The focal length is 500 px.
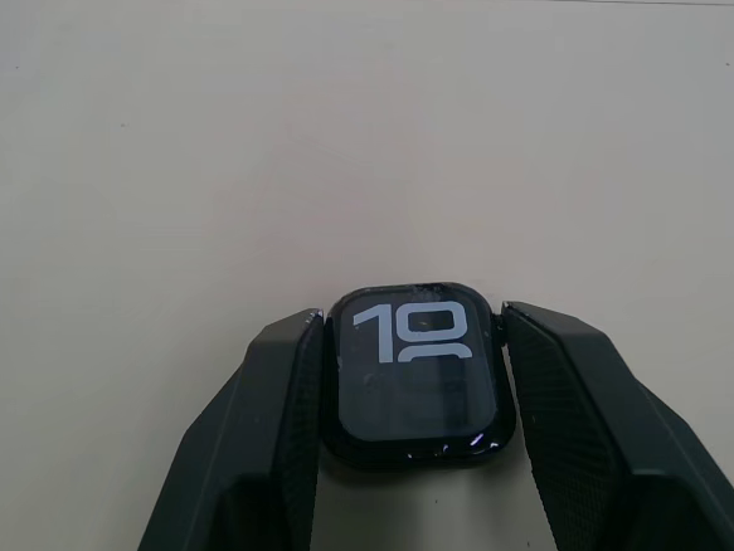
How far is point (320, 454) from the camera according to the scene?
96 millimetres

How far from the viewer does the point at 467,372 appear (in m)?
0.10

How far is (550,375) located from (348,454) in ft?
0.12

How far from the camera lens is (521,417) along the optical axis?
3.61 inches

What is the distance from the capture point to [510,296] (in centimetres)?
11.4

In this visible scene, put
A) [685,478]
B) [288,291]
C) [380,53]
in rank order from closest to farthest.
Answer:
[685,478], [288,291], [380,53]

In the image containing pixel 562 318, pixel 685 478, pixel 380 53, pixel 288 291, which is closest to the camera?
pixel 685 478

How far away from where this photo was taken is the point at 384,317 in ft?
0.33

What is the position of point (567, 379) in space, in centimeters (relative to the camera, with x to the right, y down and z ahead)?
(2.8, 1.4, 6.9)

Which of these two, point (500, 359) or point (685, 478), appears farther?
point (500, 359)

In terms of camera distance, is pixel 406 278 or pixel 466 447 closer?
pixel 466 447

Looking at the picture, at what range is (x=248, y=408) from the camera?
0.213 feet

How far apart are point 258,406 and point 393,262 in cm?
6.3

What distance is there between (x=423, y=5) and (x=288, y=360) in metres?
0.18

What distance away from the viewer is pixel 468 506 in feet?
0.29

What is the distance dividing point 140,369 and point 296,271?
40mm

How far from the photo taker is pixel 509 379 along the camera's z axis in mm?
100

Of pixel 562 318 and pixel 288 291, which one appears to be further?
pixel 288 291

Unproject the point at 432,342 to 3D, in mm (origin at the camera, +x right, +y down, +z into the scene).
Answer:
(13, 13, 98)

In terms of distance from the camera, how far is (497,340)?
3.95 inches

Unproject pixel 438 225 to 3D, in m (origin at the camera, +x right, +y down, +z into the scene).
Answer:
(0.018, -0.013, 0.128)

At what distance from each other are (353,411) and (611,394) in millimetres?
44
